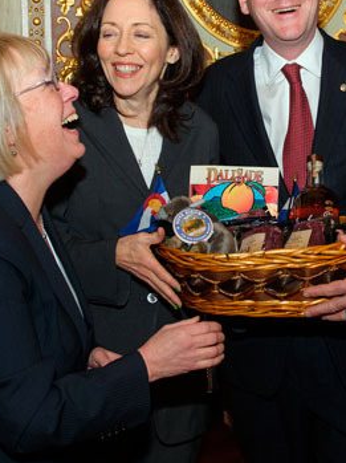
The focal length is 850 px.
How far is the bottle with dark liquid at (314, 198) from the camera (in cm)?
215.0
